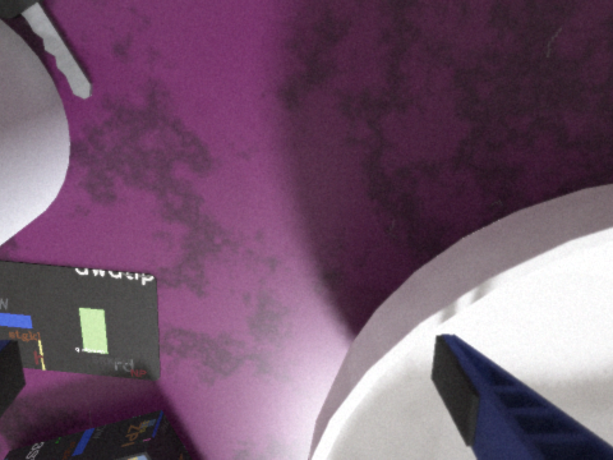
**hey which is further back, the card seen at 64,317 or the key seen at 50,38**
The card

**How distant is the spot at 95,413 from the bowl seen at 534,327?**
Around 7.7 inches

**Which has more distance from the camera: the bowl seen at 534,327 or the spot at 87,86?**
The bowl seen at 534,327

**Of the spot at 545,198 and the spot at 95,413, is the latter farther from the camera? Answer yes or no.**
Yes

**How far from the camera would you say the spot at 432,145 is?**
Around 6.8 inches

